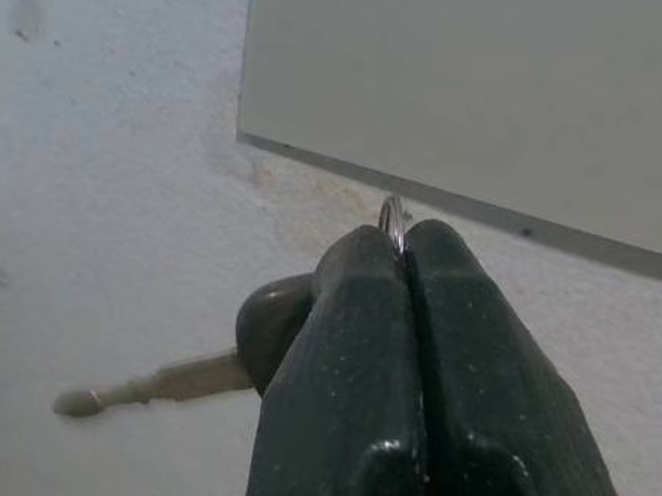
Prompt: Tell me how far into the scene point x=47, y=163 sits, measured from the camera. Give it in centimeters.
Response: Looks like 33.6 cm.

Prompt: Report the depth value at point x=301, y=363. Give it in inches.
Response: About 2.6 in from the camera.

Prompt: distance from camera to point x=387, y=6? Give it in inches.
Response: It's roughly 8.2 in from the lens.

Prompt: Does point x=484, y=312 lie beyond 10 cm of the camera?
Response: nope

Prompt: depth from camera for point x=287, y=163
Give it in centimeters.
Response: About 26.0 cm from the camera.

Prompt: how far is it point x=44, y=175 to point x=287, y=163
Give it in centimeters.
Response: Around 16.5 cm.

